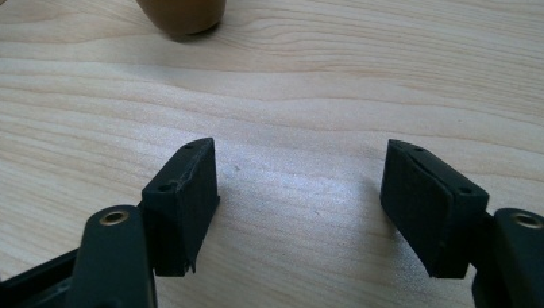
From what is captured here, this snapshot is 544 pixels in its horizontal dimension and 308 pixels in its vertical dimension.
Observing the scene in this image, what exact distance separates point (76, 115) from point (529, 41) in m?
0.218

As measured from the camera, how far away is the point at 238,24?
15.1cm

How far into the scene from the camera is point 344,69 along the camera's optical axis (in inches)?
5.36

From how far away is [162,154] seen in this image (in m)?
0.115

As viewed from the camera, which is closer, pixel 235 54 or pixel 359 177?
pixel 359 177

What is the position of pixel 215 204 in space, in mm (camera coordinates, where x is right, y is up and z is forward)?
(-19, -17, 101)

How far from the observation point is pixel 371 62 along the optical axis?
0.454 feet

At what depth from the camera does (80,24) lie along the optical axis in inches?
5.97

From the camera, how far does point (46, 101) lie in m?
0.128

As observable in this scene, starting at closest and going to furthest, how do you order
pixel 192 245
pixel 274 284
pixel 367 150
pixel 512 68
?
pixel 192 245 → pixel 274 284 → pixel 367 150 → pixel 512 68

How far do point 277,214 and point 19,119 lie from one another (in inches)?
4.52

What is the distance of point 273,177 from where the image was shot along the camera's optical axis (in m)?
0.110

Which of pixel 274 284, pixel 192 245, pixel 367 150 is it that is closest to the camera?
pixel 192 245

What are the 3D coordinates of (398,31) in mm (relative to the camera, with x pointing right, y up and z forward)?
(65, 63, 148)

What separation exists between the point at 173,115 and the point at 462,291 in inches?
4.80

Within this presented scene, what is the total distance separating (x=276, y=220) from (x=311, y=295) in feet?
0.085

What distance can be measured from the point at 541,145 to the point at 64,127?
0.195 metres

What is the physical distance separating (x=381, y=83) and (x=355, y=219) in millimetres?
66

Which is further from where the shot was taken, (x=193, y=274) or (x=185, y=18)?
(x=185, y=18)

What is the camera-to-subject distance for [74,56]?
0.141 m

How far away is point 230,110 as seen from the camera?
125mm

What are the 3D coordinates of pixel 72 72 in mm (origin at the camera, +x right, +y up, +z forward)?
(-93, 38, 136)

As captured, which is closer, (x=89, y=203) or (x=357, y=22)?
(x=89, y=203)
